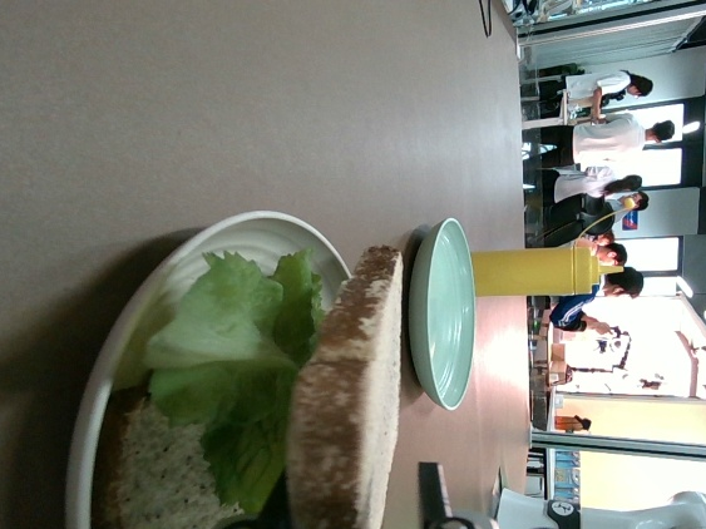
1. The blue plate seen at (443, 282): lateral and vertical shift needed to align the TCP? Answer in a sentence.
The offset is 0.065 m to the right and 0.054 m up.
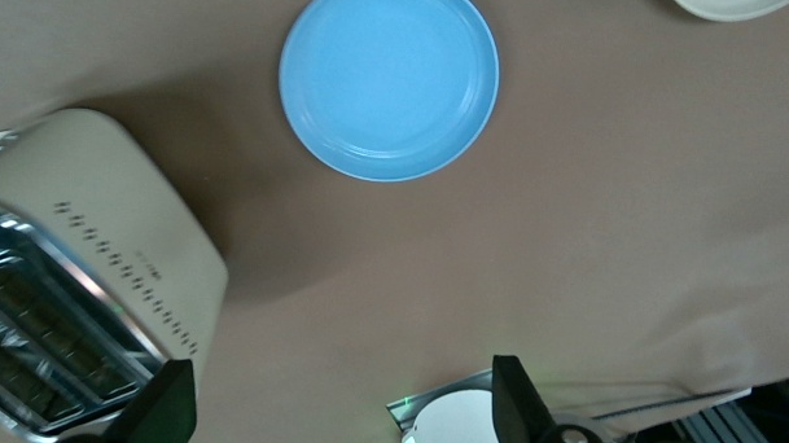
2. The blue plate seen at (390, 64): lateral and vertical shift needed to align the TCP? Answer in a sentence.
The offset is 0.021 m to the right and 0.139 m up.
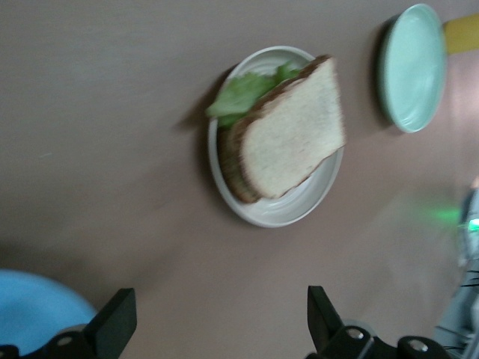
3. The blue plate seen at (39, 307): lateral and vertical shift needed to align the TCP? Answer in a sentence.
The offset is 0.144 m to the left and 0.037 m down.
